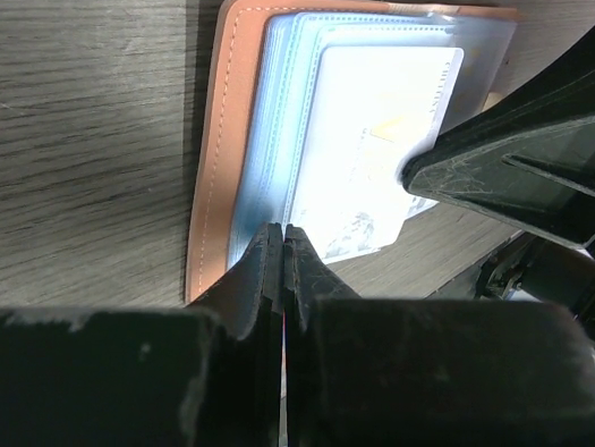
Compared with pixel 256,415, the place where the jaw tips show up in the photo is higher.
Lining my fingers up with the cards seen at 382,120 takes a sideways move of 3.4 centimetres to the right.
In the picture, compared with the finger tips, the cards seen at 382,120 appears higher.
